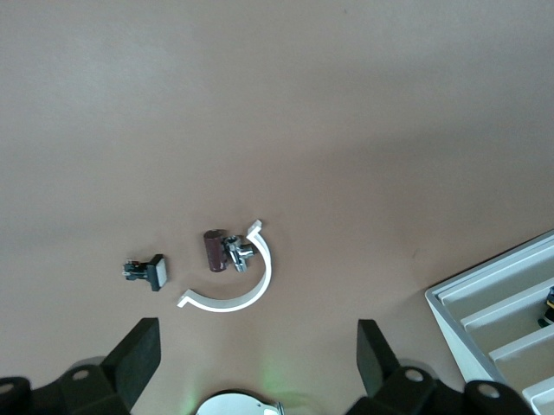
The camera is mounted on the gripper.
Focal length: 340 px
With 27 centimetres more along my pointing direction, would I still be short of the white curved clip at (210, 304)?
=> Yes.
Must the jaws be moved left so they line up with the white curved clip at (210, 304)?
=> Yes.
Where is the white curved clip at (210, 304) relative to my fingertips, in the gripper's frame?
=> 10.6 centimetres left, then 12.9 centimetres down, then 38.7 centimetres forward.
